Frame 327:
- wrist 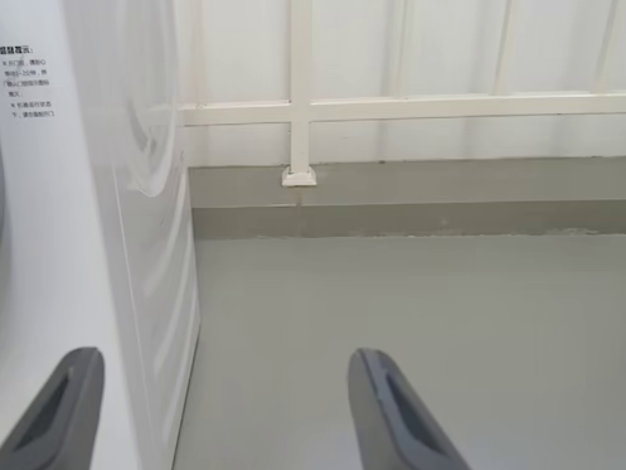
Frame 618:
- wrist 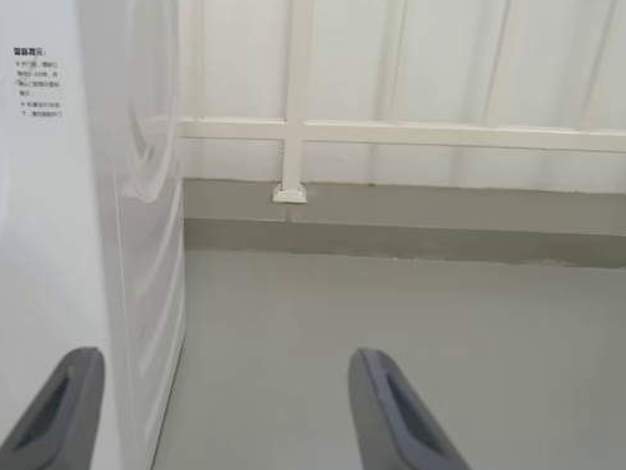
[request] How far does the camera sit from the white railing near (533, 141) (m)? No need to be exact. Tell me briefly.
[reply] The white railing near (533, 141) sits about 1.2 metres away.
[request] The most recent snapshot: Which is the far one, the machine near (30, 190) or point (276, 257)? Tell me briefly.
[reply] Point (276, 257) is the farther one.
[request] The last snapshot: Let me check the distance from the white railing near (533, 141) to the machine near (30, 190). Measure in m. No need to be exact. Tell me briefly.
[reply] It's about 1.0 metres.
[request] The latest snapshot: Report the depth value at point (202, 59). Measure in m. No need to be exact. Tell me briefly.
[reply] About 1.2 metres.
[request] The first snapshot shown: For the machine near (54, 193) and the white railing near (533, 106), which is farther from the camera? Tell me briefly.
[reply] the white railing
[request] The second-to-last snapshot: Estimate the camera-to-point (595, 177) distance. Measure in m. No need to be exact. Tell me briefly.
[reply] Roughly 1.3 metres from the viewpoint.
